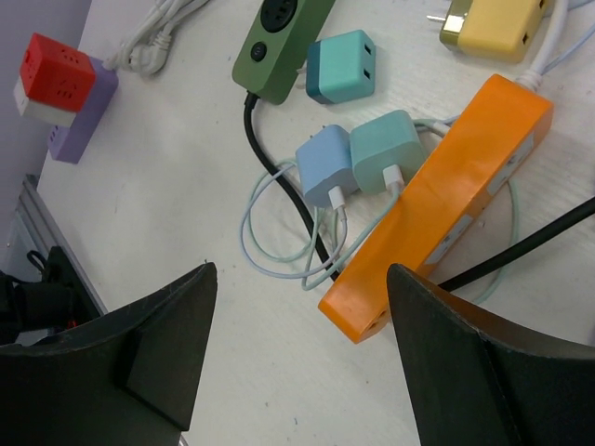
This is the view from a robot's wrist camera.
If a spotlight sweeping sideways lit the dark-green power strip first and then the yellow plug seen at [496, 30], which way was it moving, left or right? Answer in JSON.
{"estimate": "right"}

After a horizontal mirror of the image, is the dark-green power strip found to the left or right of the teal plug seen at [387, 141]? Answer in JSON.
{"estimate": "right"}

Which direction, left or right, is a sideways-moving arm going if it passes over the yellow plug seen at [496, 30] before the teal plug seen at [387, 141]? Answer in JSON.
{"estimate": "left"}

Suppose the image is rotated 180 degrees. Which of the dark-green power strip or the teal plug seen at [387, 141] would end up nearer the bottom edge? Answer in JSON.
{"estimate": "the dark-green power strip"}

If pixels are streamed from the bottom row upward, does the yellow plug seen at [496, 30] arrive after the teal plug seen at [387, 141]? Answer in JSON.
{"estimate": "yes"}

